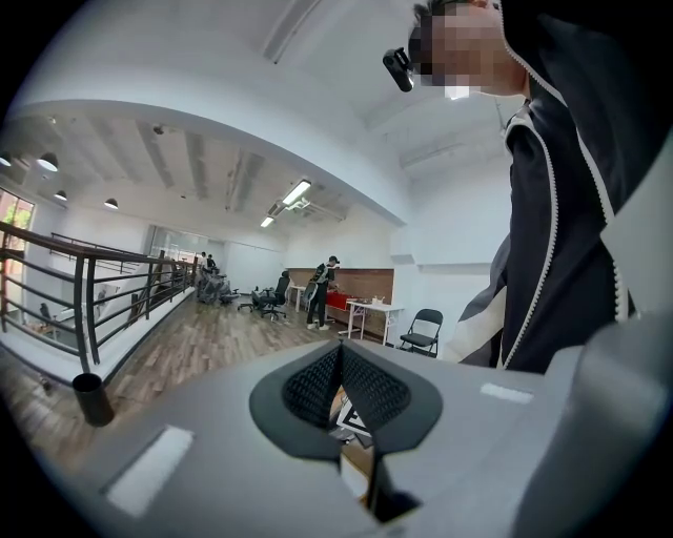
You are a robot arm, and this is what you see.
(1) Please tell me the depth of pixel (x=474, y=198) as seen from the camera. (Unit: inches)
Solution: 70.9 inches
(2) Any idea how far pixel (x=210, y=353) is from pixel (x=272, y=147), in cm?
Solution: 231.6 centimeters
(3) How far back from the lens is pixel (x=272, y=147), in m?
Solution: 1.132 meters
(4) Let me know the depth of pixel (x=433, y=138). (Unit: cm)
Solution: 180.4 centimeters
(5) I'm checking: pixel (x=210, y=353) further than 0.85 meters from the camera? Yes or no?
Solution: yes
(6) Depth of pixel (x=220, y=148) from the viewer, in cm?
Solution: 246.0 centimeters
